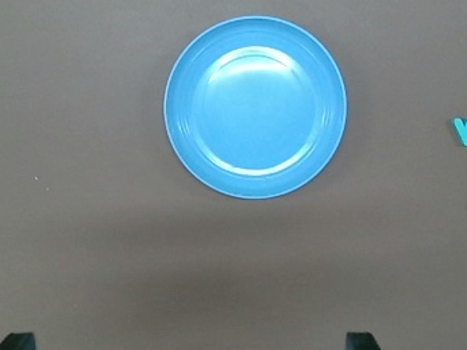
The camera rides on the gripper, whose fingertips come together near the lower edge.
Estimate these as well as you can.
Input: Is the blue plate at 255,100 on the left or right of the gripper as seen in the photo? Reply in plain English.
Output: The blue plate at 255,100? right.
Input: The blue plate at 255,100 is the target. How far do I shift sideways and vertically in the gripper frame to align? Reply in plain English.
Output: You'd move 4.3 cm right and 7.6 cm up.
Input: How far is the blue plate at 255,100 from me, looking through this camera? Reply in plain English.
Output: About 58.2 cm.
